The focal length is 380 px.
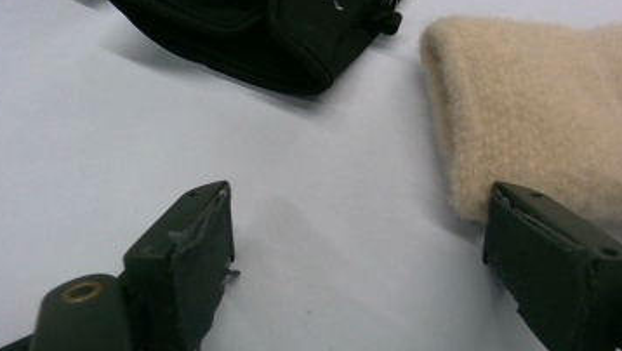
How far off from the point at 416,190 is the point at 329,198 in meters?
0.027

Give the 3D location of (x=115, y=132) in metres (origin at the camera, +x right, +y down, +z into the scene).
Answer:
(-0.066, -0.014, 0.131)

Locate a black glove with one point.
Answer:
[256,21]

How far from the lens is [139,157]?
12.6cm

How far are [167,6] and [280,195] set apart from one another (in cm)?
6.9

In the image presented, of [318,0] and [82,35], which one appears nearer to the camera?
[318,0]

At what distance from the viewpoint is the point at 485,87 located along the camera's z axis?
0.340ft

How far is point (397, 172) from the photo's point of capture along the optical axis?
0.120 m

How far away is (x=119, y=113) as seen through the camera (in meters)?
0.135

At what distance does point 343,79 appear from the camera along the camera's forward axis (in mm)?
140

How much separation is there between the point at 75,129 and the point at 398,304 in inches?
4.74

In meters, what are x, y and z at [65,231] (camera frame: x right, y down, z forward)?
(-0.073, 0.017, 0.114)

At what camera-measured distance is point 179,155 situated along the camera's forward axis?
126mm

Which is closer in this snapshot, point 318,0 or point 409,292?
point 409,292

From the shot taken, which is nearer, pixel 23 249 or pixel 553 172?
pixel 553 172

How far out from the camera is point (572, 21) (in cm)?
15.3

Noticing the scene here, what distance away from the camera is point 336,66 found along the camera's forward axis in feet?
0.425

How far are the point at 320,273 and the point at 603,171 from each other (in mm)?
78
